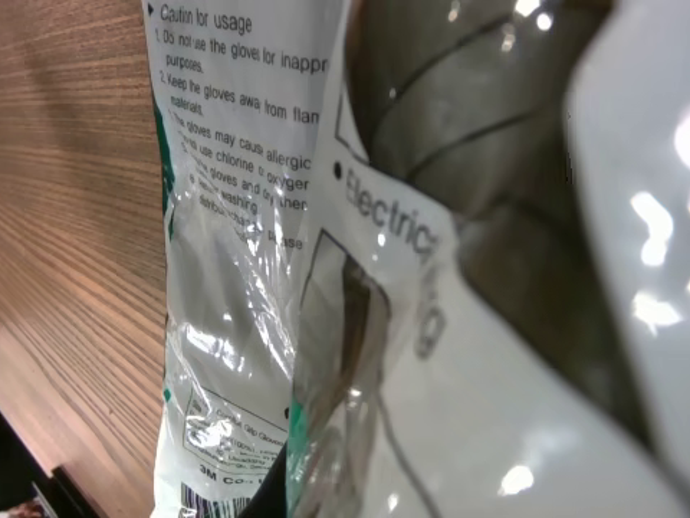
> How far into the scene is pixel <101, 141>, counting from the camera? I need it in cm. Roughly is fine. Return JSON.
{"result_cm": 14}
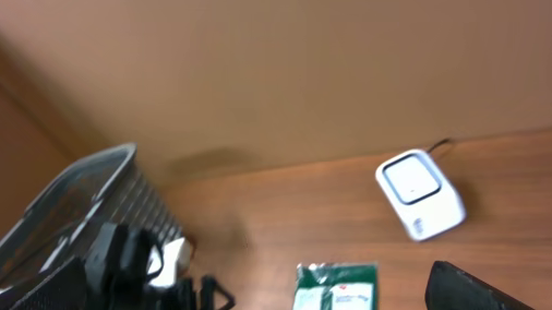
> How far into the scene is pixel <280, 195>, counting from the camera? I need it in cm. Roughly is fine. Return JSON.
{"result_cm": 84}
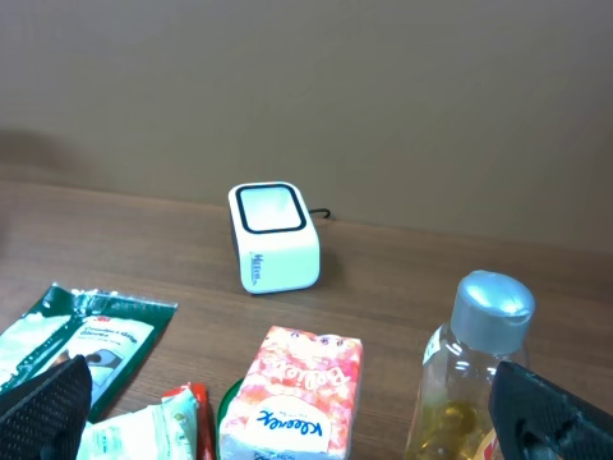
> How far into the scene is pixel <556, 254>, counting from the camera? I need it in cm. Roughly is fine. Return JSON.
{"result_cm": 57}
